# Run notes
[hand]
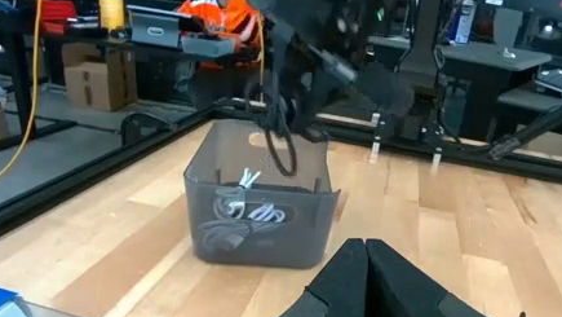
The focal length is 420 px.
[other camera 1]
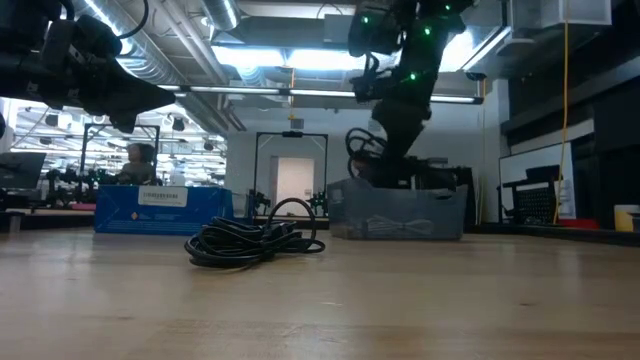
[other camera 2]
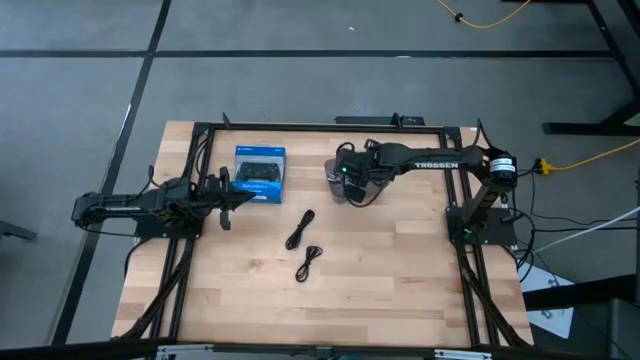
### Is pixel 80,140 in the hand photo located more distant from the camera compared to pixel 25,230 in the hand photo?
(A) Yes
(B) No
(A) Yes

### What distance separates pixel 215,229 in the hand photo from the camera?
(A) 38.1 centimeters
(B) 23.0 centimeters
(A) 38.1 centimeters

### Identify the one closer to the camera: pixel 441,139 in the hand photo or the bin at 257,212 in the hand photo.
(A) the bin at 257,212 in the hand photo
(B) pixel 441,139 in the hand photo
(A) the bin at 257,212 in the hand photo

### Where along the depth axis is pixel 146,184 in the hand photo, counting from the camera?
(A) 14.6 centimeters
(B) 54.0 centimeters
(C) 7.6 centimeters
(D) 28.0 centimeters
(B) 54.0 centimeters

